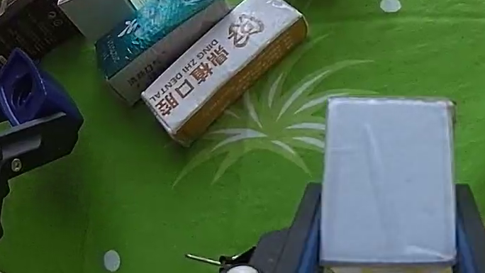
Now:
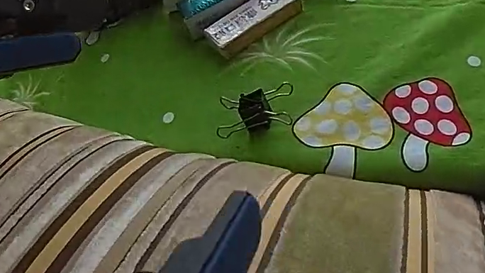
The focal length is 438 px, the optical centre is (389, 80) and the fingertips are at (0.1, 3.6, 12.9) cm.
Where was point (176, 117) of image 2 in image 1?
[123, 261]
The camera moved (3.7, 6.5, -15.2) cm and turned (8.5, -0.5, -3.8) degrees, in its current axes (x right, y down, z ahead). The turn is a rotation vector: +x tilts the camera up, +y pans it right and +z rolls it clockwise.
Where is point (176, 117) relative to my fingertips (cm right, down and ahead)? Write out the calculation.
In image 1: (123, 261)
Lens distortion: too large to triangulate
Depth ≈ 29.1 cm
Right of the camera ≈ -15.6 cm
Down from the camera ≈ 2.7 cm
From the fingertips = (right, down, depth) − fingertips = (-15.6, 2.7, 29.1) − (0.1, 3.6, 12.9) = (-15.7, -0.9, 16.2) cm
Between the fingers? no
